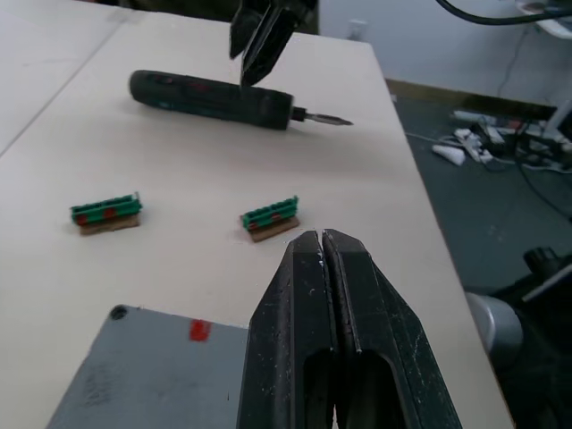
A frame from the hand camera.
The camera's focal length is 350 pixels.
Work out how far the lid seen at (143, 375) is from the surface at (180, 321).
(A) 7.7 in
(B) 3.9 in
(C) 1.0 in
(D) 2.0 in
C
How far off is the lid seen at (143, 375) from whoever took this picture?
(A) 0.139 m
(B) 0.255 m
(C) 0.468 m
A
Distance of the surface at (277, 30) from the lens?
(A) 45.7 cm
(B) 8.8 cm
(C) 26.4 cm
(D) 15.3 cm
C
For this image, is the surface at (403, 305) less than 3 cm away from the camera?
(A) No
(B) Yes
A
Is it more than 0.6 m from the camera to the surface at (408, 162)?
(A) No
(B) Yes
A
